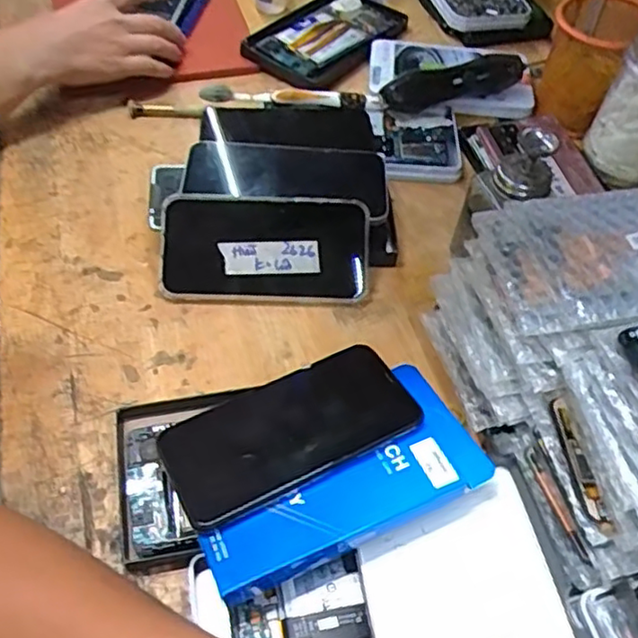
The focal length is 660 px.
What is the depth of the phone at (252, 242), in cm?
49.2
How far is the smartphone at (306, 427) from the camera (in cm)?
37.2
